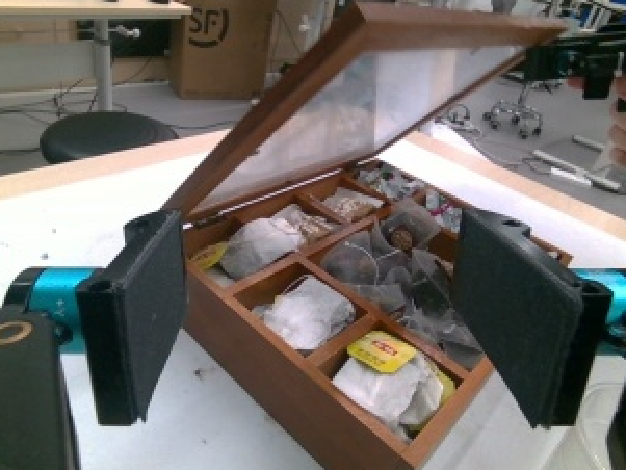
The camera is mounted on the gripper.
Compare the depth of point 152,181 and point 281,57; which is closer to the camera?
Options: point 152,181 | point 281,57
point 152,181
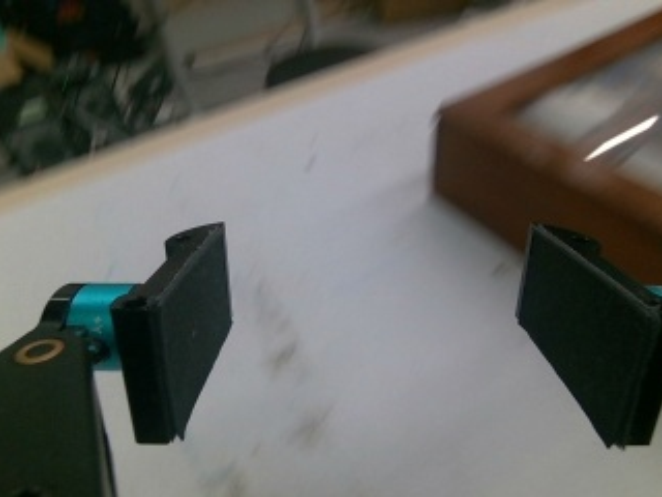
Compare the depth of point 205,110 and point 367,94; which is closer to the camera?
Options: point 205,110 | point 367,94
point 367,94
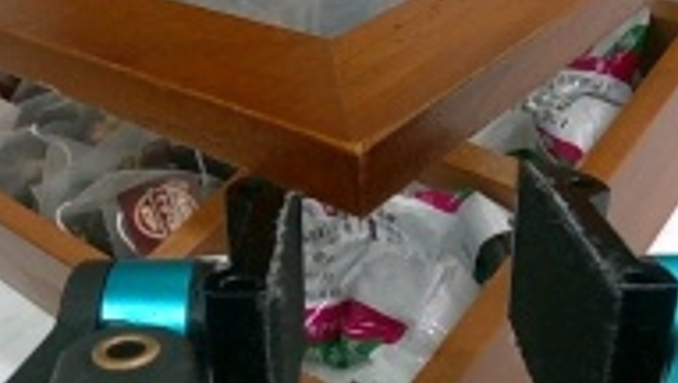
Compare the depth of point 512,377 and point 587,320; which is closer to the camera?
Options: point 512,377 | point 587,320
point 587,320
